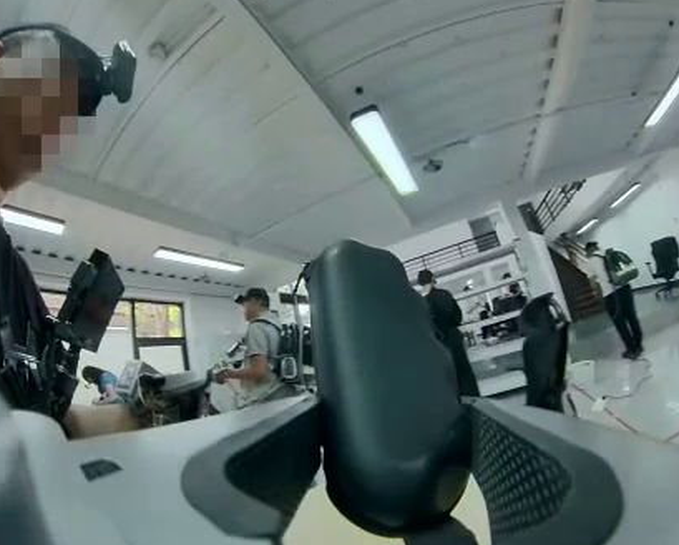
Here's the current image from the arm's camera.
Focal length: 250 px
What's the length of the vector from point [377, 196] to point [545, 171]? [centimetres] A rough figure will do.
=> 255
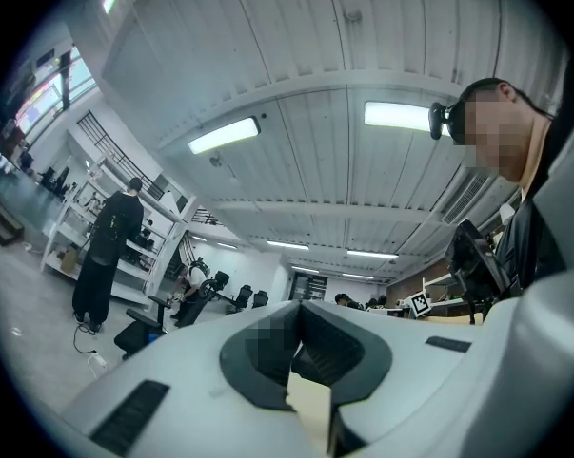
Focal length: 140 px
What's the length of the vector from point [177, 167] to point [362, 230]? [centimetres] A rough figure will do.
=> 425
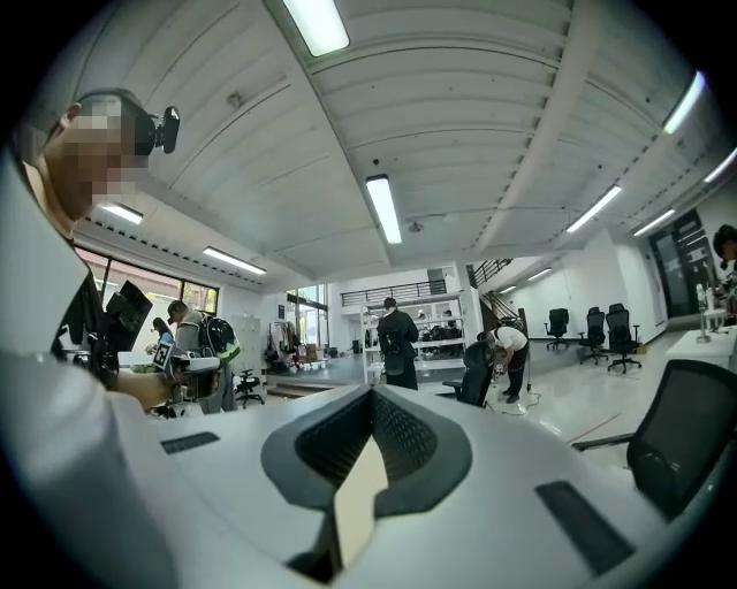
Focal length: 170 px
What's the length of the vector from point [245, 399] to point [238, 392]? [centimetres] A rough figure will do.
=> 19
